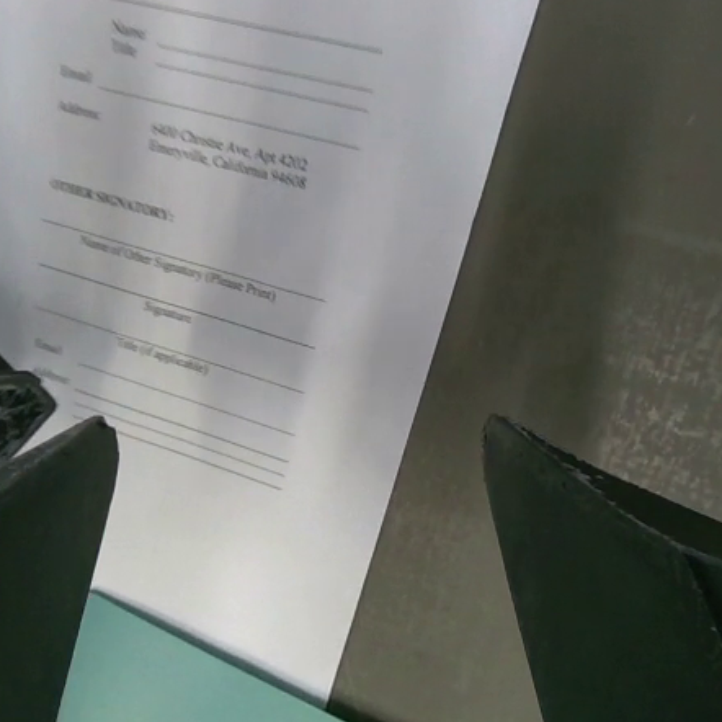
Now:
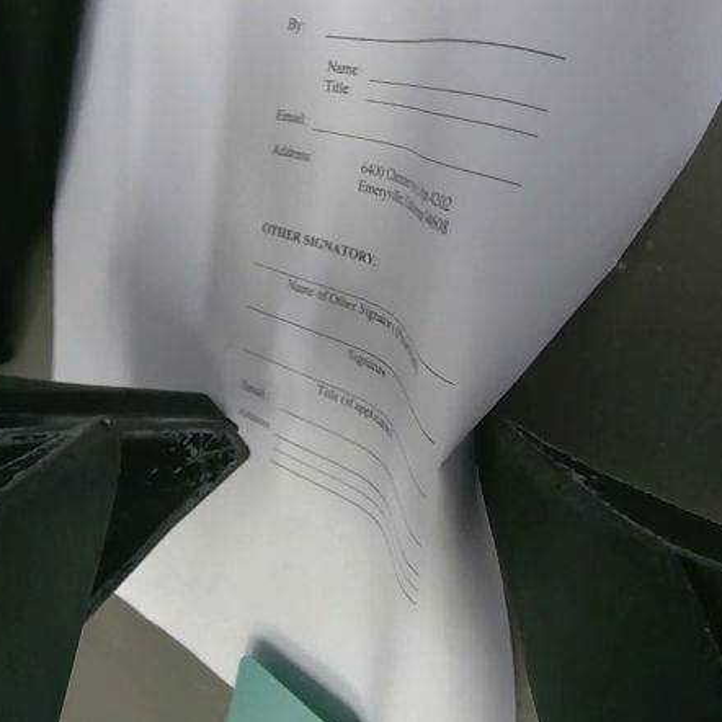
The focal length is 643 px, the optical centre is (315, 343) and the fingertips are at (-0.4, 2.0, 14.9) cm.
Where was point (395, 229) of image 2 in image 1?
[194, 186]
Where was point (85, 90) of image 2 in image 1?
out of view
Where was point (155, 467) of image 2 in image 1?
out of view
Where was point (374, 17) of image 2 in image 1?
out of view
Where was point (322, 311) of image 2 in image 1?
[122, 267]
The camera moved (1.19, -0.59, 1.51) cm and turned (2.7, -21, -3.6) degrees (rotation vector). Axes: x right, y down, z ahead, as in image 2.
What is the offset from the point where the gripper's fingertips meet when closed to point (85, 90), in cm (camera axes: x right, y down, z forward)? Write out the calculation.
Match in image 1: out of view, so can't triangulate
Estimated depth ≈ 21.0 cm
Right of the camera ≈ -7.6 cm
Down from the camera ≈ -8.4 cm
Offset = (right, down, depth) - fingertips = (-7.6, -8.4, 21.0) - (-0.4, 2.0, 14.9) = (-7.2, -10.4, 6.1) cm
Would closing now pinch that exact spot? no
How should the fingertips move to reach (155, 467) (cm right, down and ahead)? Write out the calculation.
Match in image 1: out of view, so can't triangulate
Estimated depth ≈ 16.1 cm
Right of the camera = (x - centre x) × depth / focal length = (155 - 315) × 16.1 / 643 = -4.0 cm
Down from the camera = (y - centre y) × depth / focal length = (467 - 343) × 16.1 / 643 = 3.1 cm
Offset = (right, down, depth) - fingertips = (-4.0, 3.1, 16.1) - (-0.4, 2.0, 14.9) = (-3.6, 1.1, 1.2) cm
Would closing now pinch that exact spot? maybe
